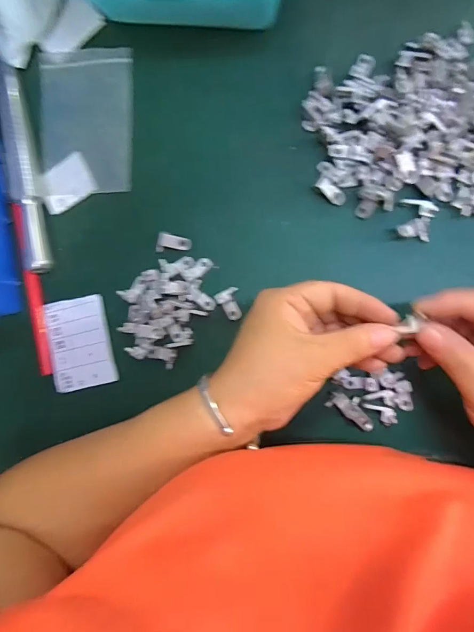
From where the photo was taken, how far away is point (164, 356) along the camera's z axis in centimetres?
31.2

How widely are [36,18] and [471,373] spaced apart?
41.4cm

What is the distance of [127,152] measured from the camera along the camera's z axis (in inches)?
12.83

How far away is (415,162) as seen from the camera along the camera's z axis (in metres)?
0.275

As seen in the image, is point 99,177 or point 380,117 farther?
point 99,177

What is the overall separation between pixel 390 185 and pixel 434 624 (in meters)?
0.257

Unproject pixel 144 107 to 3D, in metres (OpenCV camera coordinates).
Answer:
(-0.079, -0.177, 0.324)

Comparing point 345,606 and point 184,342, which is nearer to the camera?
point 345,606

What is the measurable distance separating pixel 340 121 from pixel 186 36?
0.150 meters

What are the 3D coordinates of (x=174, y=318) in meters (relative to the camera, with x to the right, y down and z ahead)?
(-0.051, 0.002, 0.310)

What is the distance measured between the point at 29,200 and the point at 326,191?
245mm

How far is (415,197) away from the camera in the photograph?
11.33 inches

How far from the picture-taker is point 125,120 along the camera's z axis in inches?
12.86

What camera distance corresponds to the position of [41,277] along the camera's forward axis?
0.333 meters

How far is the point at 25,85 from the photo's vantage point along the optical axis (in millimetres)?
330

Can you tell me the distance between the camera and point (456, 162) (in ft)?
0.911

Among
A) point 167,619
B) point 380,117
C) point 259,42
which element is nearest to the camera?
point 167,619

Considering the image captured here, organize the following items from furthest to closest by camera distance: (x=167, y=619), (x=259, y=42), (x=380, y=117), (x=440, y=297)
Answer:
1. (x=259, y=42)
2. (x=380, y=117)
3. (x=440, y=297)
4. (x=167, y=619)

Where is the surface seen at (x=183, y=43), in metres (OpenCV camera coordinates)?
(-0.045, -0.227, 0.318)

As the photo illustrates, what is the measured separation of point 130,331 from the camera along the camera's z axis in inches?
12.39

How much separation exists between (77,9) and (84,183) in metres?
0.145

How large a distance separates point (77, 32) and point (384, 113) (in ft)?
0.880

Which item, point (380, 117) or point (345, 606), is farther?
point (380, 117)
